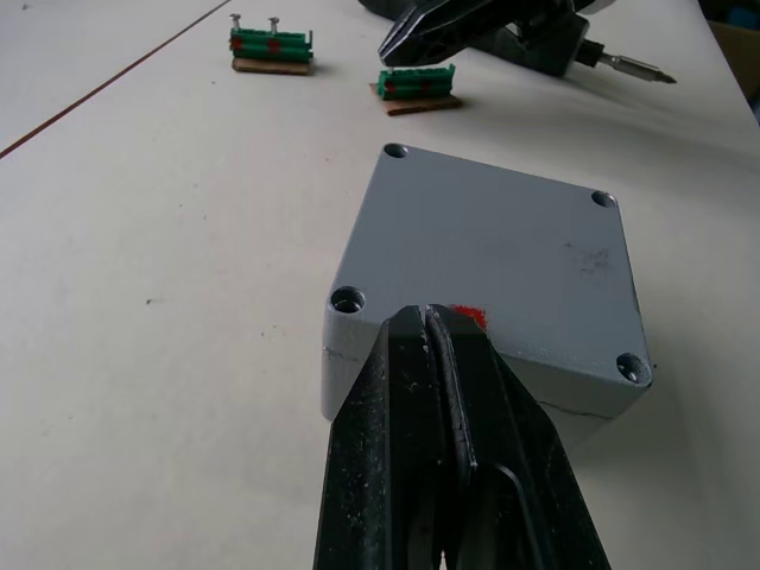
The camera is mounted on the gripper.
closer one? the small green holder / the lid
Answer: The nearer one is the lid.
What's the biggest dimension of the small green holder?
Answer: Best guess, 4.4 cm.
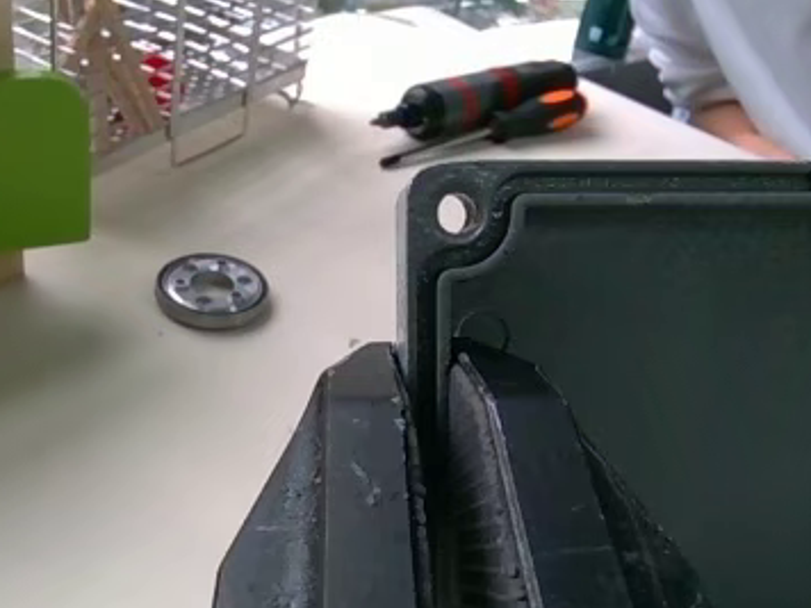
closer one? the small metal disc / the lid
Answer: The nearer one is the lid.
